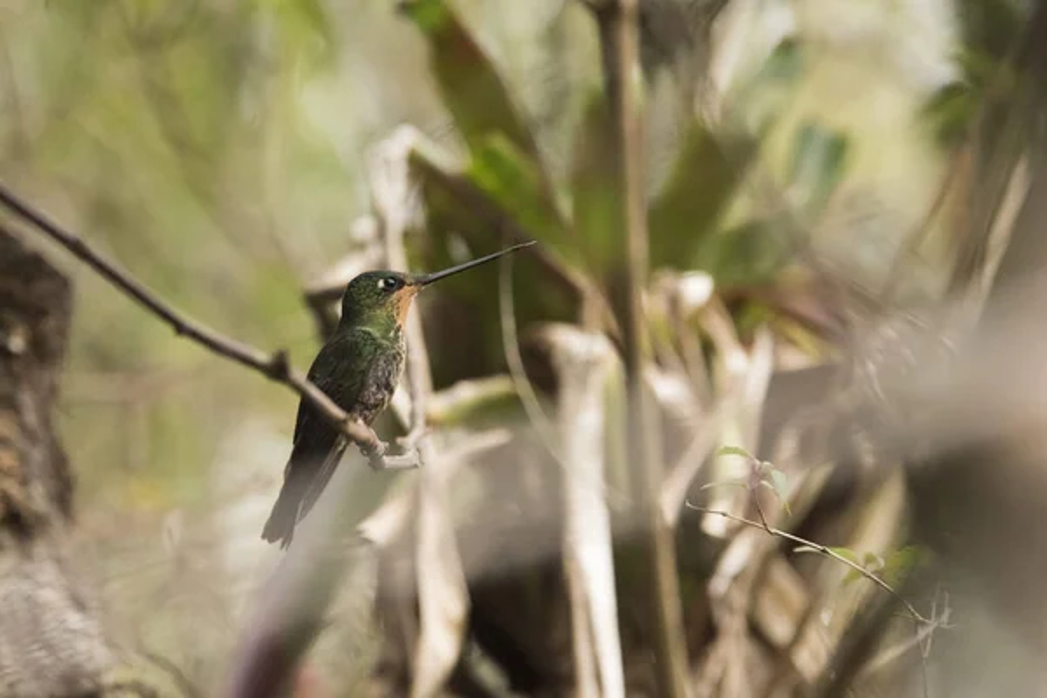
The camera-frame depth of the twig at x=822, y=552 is 522 millimeters.
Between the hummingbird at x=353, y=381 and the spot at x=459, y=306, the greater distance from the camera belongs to the spot at x=459, y=306.
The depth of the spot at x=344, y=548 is 640 millimeters.
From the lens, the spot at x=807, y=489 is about 705 millimeters away.
